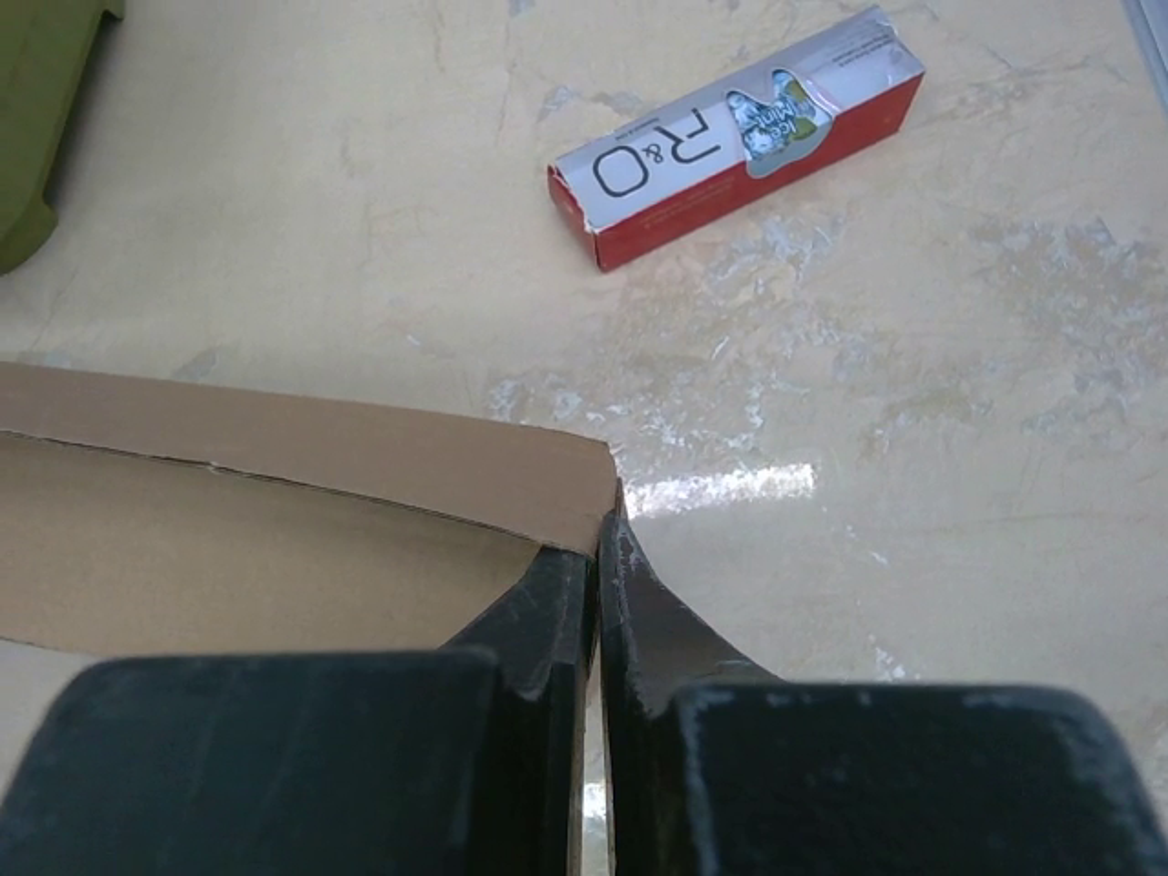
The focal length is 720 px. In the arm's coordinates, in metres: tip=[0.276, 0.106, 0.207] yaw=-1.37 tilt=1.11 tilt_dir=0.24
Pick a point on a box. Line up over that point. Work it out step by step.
Box: at (829, 95)
Spot straight below the gripper: (623, 585)
Offset right in the image ≈ 0.104 m
Offset up in the image ≈ 0.234 m
Image right, in the arm's axes = (cos(yaw), sin(yaw)) = (cos(-1.37), sin(-1.37)) = (0.199, -0.980)
Image up, in the arm's axes = (-sin(yaw), cos(yaw)) = (0.980, 0.199)
Move = offset right × image right + offset up × image up = 0.104 × (0.199, -0.980) + 0.234 × (0.980, 0.199) = (0.250, -0.055) m
Goal = tip + move = (0.276, 0.106) + (0.250, -0.055) = (0.526, 0.051) m
Length of the move = √(0.250² + (-0.055)²) = 0.256 m
Lined up before moving (within 0.02 m)? 0.256 ≥ 0.02, so no
